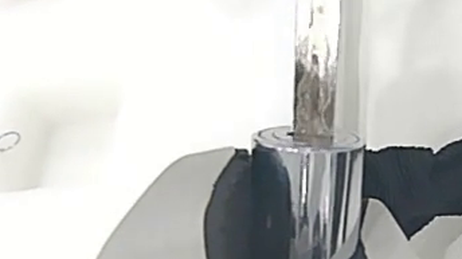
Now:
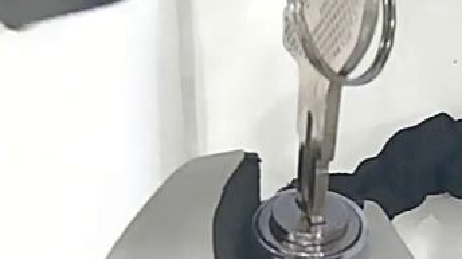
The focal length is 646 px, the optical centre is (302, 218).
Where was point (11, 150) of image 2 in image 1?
[171, 90]
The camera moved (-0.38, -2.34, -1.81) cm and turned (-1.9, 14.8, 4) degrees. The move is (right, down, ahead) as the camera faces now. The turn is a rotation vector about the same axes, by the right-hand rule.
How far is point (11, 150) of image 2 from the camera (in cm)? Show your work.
Match in image 1: (171, 90)
Lens distortion: small
Corrected for the turn = (171, 90) rotated by (1.9, -14.8, -4) degrees = (-29, 71)
Disparity in y = 71 - 150 = -79 px
Pixels from centre = 71 - 218 = -147 px
Depth = (focal length * move down - pixels from centre * move ahead) / disparity = (646 * (-2.34) - (-147) * (-1.81)) / (-79) = (-1511.64 - 266.07) / (-79) = -1777.71 / (-79) = 22.5 cm
